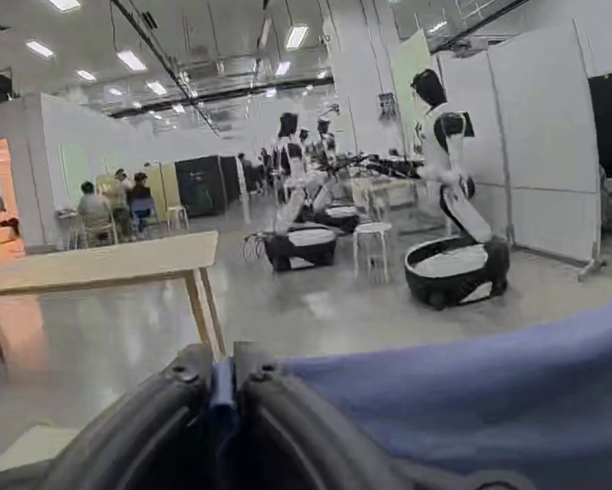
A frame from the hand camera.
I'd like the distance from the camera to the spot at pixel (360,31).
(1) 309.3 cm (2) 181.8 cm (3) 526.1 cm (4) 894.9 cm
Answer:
(3)
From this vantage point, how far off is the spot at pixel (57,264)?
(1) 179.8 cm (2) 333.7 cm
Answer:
(1)
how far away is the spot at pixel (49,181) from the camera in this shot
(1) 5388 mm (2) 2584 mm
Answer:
(1)
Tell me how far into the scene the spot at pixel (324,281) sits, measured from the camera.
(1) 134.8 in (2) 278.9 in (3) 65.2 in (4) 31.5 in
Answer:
(1)
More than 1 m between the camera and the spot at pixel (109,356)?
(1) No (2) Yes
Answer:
(2)
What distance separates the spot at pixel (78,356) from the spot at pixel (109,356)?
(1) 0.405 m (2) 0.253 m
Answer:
(2)
